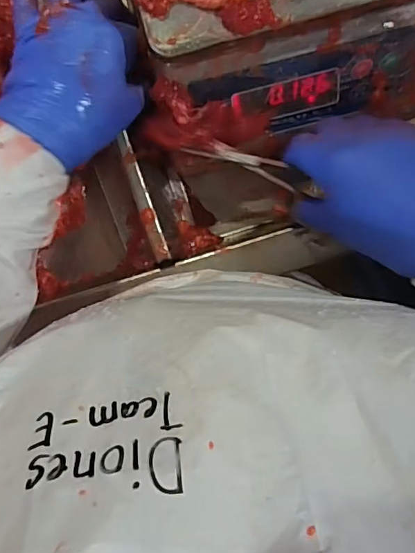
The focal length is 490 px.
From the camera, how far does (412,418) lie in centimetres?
18.3

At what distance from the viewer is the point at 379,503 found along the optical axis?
0.16m

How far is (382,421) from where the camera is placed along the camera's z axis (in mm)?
183

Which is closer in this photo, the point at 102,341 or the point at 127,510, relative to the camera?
the point at 127,510

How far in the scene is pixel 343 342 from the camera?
0.710ft

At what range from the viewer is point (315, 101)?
40.0 cm

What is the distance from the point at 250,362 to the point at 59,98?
0.23m

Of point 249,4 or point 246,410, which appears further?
point 249,4

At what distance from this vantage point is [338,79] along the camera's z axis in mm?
383

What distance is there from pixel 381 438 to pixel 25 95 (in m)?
0.30

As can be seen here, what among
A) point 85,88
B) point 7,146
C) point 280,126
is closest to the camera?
point 7,146

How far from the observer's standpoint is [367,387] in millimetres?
195

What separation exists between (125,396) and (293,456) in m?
0.06

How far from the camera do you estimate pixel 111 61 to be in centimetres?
33.5

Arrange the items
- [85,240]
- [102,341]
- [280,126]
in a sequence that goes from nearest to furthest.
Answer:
[102,341]
[280,126]
[85,240]

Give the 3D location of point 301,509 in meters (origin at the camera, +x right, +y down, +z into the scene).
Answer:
(0.028, 0.070, 0.151)

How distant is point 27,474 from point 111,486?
2.9 cm

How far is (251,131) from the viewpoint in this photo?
1.306 ft

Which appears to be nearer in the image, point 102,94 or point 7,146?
point 7,146

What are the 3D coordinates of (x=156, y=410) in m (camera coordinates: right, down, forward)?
(-0.019, 0.048, 0.177)

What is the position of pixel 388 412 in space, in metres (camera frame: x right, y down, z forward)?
(0.067, 0.050, 0.186)

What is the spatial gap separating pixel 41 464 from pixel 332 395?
0.11 meters

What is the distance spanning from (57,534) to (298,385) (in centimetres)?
10.2
